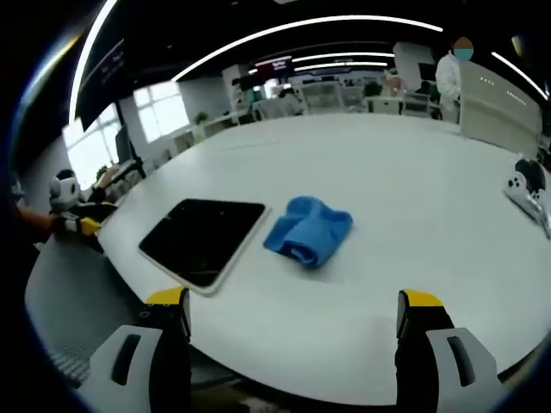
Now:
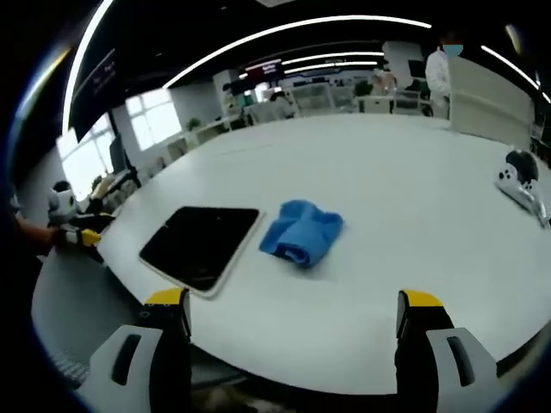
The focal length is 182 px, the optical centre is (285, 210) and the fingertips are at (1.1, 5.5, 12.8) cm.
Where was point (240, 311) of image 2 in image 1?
[241, 311]
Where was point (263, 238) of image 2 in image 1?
[268, 235]
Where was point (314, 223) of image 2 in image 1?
[322, 221]
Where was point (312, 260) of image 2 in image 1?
[320, 260]
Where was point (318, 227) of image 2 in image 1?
[326, 225]
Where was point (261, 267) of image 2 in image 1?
[264, 264]
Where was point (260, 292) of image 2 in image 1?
[262, 291]
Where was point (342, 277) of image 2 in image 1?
[348, 278]
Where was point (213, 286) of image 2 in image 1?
[213, 282]
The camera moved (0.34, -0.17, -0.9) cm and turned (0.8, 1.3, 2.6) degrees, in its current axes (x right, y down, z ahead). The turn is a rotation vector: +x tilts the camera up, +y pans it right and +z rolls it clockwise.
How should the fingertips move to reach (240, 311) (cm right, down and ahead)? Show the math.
Same point in image 1: (241, 311)
Lens distortion: too large to triangulate
Estimated depth ≈ 16.2 cm
Right of the camera ≈ -4.6 cm
Down from the camera ≈ 10.5 cm
From the fingertips = (right, down, depth) - fingertips = (-4.6, 10.5, 16.2) - (1.1, 5.5, 12.8) = (-5.7, 5.0, 3.4) cm
Would the fingertips close on that exact spot? no
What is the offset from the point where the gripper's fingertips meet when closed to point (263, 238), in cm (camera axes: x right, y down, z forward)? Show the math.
Same point in image 1: (268, 235)
Lens distortion: small
Without the rotation = (268, 235) rotated by (-0.8, -1.3, -2.6) degrees = (265, 238)
Parallax in x = 265 - 263 = 2 px, too small to triangulate
Estimated depth ≈ 24.4 cm
Right of the camera ≈ -3.0 cm
Down from the camera ≈ 3.9 cm
From the fingertips = (right, down, depth) - fingertips = (-3.0, 3.9, 24.4) - (1.1, 5.5, 12.8) = (-4.1, -1.6, 11.6) cm
Would the fingertips close on that exact spot? no
